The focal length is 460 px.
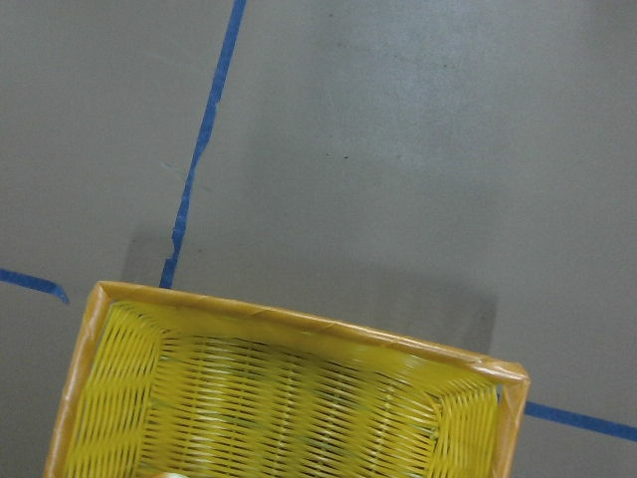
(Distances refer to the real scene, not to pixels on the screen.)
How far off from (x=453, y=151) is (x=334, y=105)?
101mm

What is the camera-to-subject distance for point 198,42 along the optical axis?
381 millimetres

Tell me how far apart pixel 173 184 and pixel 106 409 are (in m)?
0.17

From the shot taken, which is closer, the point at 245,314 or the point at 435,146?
the point at 245,314

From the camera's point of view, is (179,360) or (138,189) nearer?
(179,360)

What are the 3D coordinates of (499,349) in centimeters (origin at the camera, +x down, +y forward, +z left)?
(8.5, 35.0, -13.6)

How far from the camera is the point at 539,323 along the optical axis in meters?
0.35

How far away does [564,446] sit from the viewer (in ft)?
1.12

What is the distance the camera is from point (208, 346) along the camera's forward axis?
1.153 ft

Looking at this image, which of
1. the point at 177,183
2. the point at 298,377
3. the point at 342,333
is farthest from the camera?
the point at 177,183

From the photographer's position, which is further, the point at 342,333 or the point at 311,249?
the point at 311,249

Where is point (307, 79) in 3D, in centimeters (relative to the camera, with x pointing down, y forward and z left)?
(-12.8, 37.3, 1.0)

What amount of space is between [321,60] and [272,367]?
0.25 metres

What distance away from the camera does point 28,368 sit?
1.219 ft

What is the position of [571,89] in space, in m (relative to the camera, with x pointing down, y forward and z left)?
(-0.116, 0.359, -0.197)

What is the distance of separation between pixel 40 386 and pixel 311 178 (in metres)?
0.28

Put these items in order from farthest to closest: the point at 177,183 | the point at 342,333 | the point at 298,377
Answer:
the point at 177,183 > the point at 298,377 > the point at 342,333

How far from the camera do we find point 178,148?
1.234ft

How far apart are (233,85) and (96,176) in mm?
136

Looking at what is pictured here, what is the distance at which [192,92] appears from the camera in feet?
1.24

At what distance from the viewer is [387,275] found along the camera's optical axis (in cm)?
35.9

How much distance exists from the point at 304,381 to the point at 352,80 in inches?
9.44

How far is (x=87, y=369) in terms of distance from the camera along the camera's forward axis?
11.73 inches
